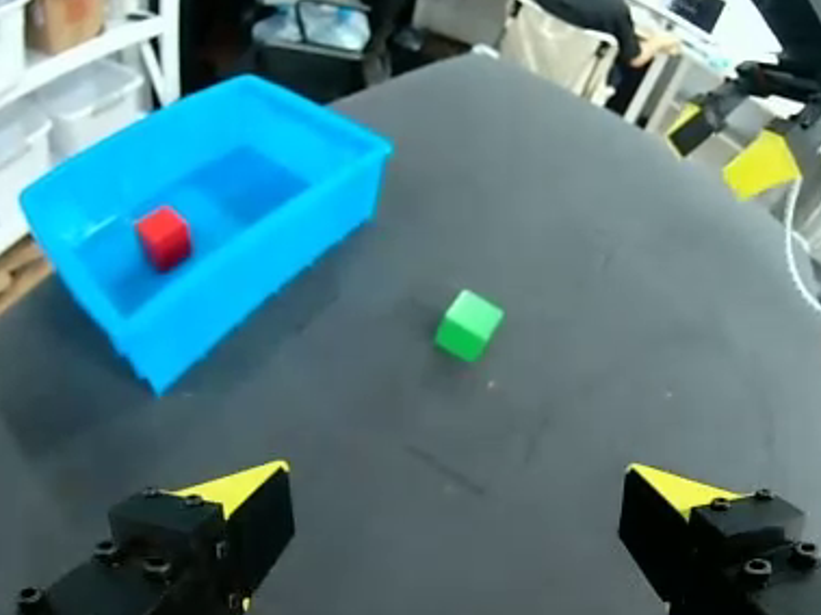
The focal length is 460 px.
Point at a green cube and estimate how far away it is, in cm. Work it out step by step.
Pixel: (473, 319)
Endpoints: (452, 354), (483, 300)
Apparent span = √((483 - 452)² + (354 - 300)²) = 62 px
Real span ≈ 4.1 cm
Depth = focal length · real span / apparent span = 460 · 4.1 / 62 = 30.4 cm
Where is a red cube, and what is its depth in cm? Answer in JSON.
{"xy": [165, 237], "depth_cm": 25.3}
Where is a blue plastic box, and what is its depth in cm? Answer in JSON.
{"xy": [271, 178], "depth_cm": 35.9}
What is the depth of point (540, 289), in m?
0.367
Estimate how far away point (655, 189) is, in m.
0.557
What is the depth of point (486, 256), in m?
0.372
